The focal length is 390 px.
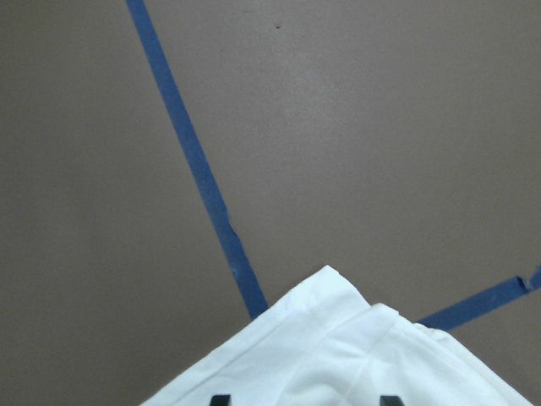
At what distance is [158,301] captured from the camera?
19.1cm

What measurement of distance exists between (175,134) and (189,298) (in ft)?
0.288

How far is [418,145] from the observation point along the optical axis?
0.701 feet

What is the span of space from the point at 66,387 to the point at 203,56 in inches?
7.29

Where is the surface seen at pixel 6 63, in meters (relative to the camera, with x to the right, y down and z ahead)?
(-0.153, -0.079, 0.224)

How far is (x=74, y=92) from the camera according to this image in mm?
220

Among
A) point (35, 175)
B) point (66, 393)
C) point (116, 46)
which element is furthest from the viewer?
point (116, 46)

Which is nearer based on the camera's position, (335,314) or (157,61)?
(335,314)

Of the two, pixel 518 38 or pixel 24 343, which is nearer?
pixel 24 343

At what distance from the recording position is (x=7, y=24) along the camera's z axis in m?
0.231

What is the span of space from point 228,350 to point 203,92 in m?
0.138

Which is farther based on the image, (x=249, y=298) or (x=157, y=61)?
(x=157, y=61)

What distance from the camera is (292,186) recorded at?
8.15 inches

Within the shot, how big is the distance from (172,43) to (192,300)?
147mm

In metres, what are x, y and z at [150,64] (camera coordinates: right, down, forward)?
(-0.070, -0.079, 0.225)

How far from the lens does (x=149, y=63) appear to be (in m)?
0.225

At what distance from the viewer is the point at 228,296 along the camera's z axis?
192 millimetres

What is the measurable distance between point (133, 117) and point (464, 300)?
0.647ft

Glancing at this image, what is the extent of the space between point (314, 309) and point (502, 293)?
0.309 ft

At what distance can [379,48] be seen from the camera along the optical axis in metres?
0.230

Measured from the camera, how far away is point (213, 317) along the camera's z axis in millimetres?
190

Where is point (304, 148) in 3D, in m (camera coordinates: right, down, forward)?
(0.018, -0.029, 0.213)

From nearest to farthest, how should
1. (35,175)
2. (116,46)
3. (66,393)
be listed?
(66,393), (35,175), (116,46)
